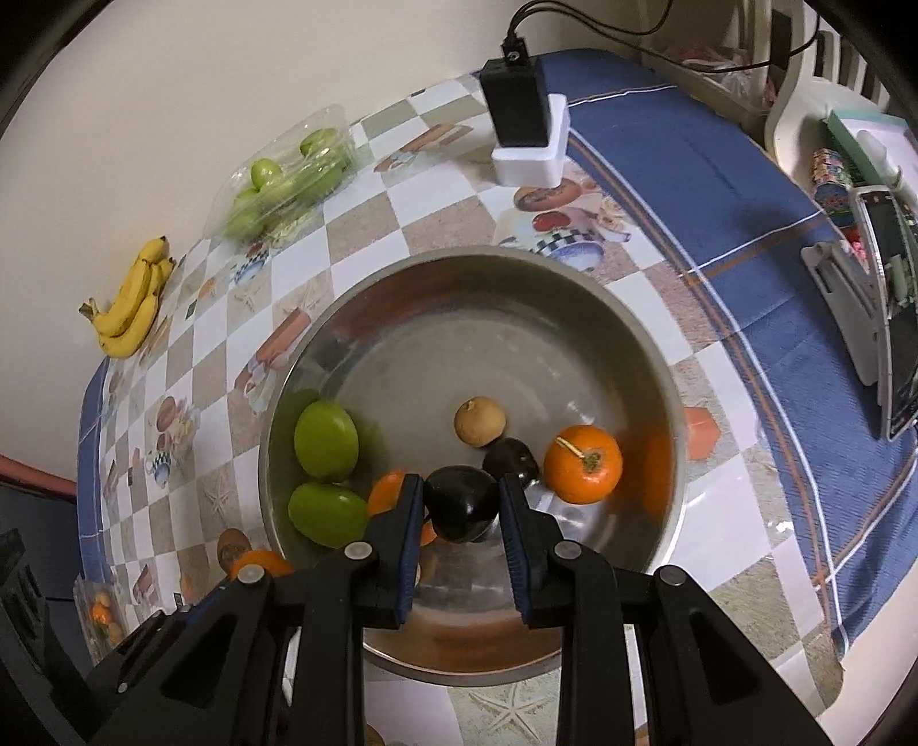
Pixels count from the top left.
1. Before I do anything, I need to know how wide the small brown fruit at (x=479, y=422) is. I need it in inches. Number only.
1.0
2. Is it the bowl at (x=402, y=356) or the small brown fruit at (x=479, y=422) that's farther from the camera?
bowl
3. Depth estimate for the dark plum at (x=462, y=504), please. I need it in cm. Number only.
11.1
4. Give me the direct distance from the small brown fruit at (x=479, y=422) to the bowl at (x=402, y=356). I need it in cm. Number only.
7.6
